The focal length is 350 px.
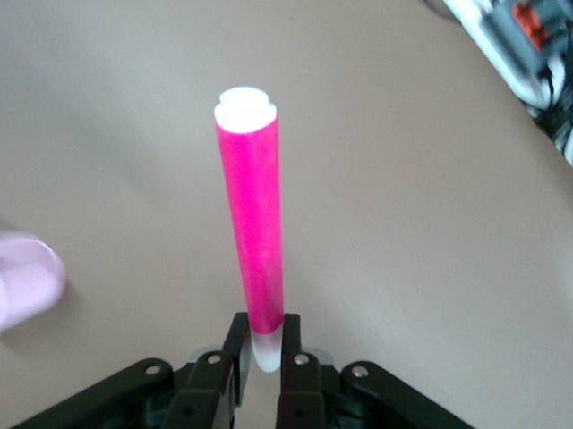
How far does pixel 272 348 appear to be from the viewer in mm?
151

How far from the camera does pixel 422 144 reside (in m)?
0.412

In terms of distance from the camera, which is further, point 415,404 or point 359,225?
point 359,225

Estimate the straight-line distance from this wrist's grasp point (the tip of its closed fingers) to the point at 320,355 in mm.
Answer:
271

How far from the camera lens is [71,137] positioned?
36.7cm

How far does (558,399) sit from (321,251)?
367 millimetres

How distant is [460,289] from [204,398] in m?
0.407

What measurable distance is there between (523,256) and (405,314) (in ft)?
0.556

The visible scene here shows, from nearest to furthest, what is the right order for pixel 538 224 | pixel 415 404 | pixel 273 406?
pixel 415 404, pixel 273 406, pixel 538 224

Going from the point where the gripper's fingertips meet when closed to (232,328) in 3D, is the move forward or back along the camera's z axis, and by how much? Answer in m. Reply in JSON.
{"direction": "back", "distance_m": 0.019}

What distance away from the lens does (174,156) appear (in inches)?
14.95

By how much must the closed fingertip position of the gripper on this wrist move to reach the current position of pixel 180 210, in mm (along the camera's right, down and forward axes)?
(-109, -71, 218)

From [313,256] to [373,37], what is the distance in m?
0.263

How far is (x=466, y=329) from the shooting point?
1.398ft

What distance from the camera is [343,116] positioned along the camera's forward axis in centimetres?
40.0

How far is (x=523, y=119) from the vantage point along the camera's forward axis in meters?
0.427

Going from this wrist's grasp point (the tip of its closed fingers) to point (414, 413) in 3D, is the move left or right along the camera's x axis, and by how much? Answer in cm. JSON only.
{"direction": "right", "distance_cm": 4.4}

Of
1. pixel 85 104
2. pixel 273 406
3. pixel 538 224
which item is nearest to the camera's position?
pixel 85 104

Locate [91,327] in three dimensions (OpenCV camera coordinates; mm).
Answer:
(-215, 120, 376)

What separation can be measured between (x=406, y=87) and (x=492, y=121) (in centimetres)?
11.7

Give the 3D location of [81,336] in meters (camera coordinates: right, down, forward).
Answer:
(-0.227, 0.129, 0.375)

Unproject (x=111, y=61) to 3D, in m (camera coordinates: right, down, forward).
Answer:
(-0.190, -0.169, 0.369)

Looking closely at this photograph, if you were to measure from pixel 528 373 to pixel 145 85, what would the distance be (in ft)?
1.894

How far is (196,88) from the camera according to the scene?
0.380 m

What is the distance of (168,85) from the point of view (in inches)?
14.82

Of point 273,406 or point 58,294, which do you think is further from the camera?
point 273,406

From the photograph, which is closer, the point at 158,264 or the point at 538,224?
the point at 158,264
